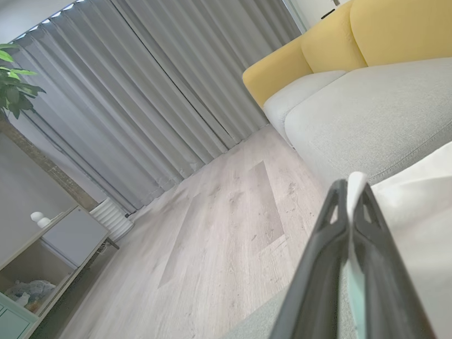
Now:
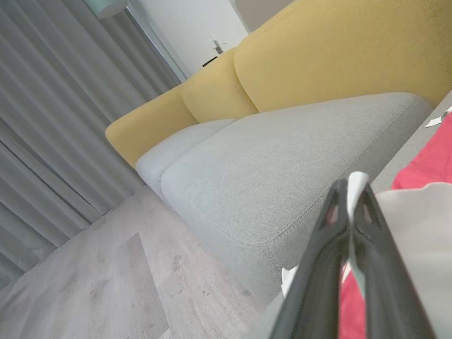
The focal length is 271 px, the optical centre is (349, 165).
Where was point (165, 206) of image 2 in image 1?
[283, 142]
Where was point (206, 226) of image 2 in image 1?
[321, 161]
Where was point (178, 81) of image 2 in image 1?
[299, 32]
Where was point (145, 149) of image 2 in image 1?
[271, 93]
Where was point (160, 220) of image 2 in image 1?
[279, 154]
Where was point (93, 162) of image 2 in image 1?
[232, 100]
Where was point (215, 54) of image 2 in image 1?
[333, 7]
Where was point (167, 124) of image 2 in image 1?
[288, 72]
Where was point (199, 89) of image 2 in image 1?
[317, 41]
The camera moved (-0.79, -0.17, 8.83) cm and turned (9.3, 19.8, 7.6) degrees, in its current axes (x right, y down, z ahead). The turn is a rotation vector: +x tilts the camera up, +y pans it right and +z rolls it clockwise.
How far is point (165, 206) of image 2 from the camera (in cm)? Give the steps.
In image 1: (283, 142)
Lens distortion: small
Corrected for the turn = (283, 142) rotated by (-9.3, -19.8, -7.6) degrees = (170, 204)
Disparity in x = 170 - 165 = 5 px, too small to triangulate
Depth by eye ≈ 188.0 cm
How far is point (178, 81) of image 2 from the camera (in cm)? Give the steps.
In image 1: (299, 32)
Lens distortion: small
Corrected for the turn = (299, 32) rotated by (-9.3, -19.8, -7.6) degrees = (182, 83)
Disparity in x = 182 - 178 = 4 px, too small to triangulate
Depth by eye ≈ 292.6 cm
